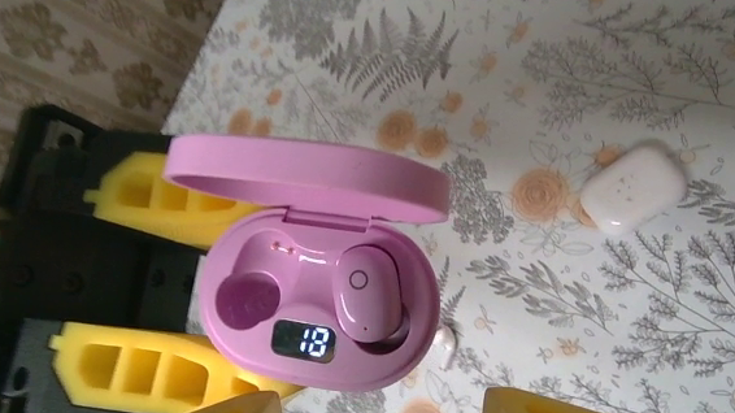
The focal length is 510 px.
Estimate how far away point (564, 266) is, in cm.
35.2
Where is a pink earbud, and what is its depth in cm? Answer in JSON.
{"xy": [365, 281], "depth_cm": 11.0}
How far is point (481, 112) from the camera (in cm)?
41.9
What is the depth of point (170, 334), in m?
0.128
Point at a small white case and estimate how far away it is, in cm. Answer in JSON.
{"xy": [642, 183], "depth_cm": 32.0}
